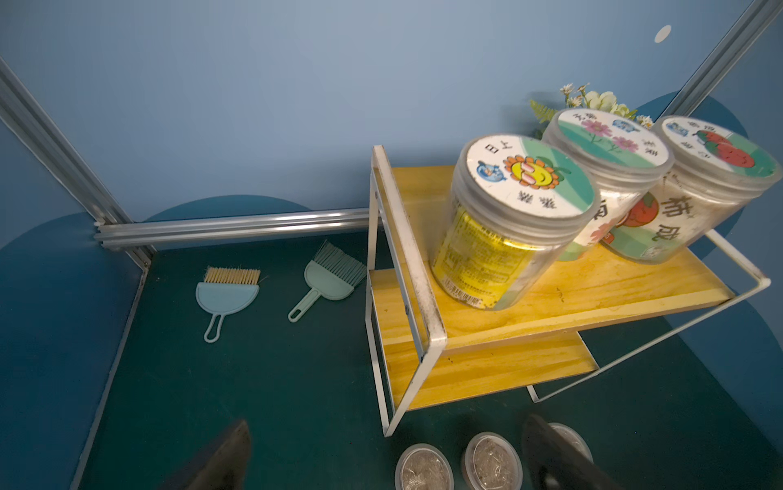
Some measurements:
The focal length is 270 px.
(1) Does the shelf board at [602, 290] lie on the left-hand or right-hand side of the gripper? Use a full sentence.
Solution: To grasp the shelf board at [602, 290], the jaws have to slide right.
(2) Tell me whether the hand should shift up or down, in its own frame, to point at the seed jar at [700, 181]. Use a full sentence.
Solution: To aim directly at the seed jar at [700, 181], the end effector must shift, in its own frame, up.
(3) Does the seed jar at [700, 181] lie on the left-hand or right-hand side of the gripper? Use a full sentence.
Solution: To grasp the seed jar at [700, 181], the jaws have to slide right.
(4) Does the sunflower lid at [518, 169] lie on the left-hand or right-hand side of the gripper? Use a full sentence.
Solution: To grasp the sunflower lid at [518, 169], the jaws have to slide right.
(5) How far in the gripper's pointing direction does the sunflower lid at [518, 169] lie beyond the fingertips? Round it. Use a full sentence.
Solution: Measured along the approach axis, the fingertips are short of the sunflower lid at [518, 169] by 0.10 m.
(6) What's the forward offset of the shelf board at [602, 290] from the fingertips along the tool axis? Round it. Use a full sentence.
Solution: The forward offset of the shelf board at [602, 290] from the gripper's fingertips along the approach axis is 0.13 m.
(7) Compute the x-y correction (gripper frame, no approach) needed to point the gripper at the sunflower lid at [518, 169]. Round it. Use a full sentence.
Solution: The in-plane displacement from the gripper axis to the sunflower lid at [518, 169] amounts to 0.08 m to the right and 0.06 m up.
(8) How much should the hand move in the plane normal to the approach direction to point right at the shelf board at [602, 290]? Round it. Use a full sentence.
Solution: Aligning the claw with the shelf board at [602, 290] in the gripper frame takes 0.18 m to the right and 0.03 m down.
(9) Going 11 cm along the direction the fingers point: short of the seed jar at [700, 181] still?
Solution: yes
